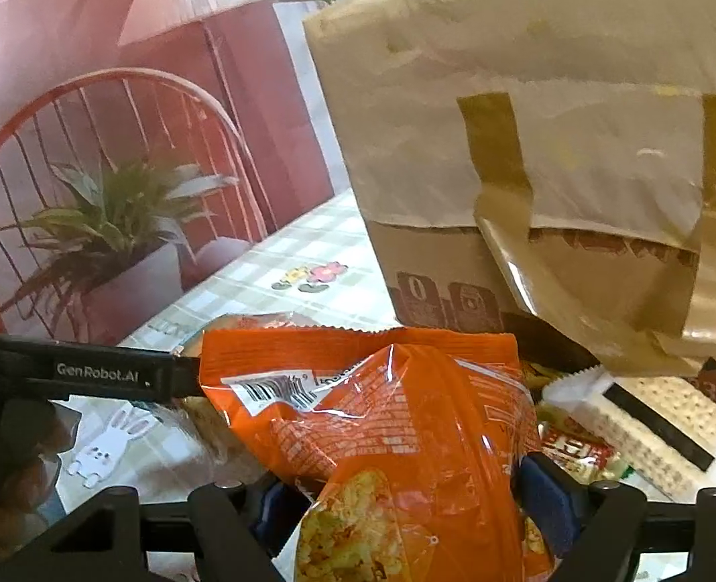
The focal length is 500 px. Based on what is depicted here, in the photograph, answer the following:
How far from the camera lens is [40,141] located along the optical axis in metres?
0.48

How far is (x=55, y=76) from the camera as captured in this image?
1.548ft

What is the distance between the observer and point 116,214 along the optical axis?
1.840 feet

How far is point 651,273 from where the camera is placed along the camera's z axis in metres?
0.19

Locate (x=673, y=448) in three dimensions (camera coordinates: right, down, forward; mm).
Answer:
(129, 63, 168)

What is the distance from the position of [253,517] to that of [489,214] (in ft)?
0.61

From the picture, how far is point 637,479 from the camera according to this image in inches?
7.43

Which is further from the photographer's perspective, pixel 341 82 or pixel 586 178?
pixel 341 82

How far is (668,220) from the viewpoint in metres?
0.17

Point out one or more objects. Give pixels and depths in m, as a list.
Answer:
- tall cardboard box (621, 164): 0.177 m
- small red-green packet (574, 452): 0.200 m
- orange snack bag (399, 432): 0.109 m
- white cracker pack (668, 432): 0.174 m

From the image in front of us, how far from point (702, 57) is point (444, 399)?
0.479 feet

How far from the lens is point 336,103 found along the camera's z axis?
279 mm

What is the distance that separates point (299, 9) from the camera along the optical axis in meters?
0.64

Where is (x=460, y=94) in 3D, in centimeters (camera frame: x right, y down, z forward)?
(4.5, -9.1, 21.5)

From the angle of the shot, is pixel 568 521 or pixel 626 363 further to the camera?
pixel 626 363

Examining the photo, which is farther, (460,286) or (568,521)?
(460,286)

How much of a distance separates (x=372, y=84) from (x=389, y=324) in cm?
18.6

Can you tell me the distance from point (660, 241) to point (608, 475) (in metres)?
0.10
